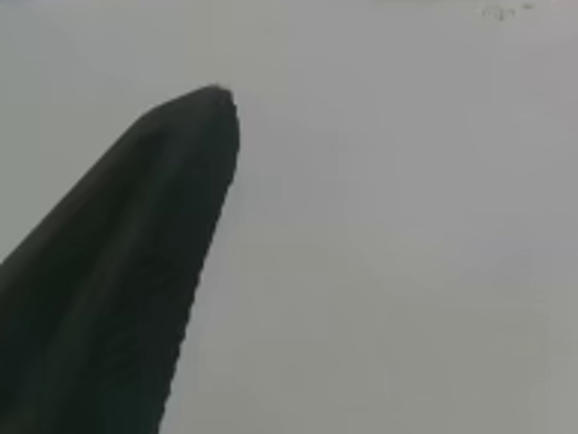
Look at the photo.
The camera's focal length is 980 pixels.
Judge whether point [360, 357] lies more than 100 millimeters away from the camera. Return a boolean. true
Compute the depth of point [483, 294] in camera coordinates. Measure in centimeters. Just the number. 28.6
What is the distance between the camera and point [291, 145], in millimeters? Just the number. 350
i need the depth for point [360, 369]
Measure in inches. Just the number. 10.9
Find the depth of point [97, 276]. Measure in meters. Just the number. 0.093
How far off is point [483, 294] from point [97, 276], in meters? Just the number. 0.208
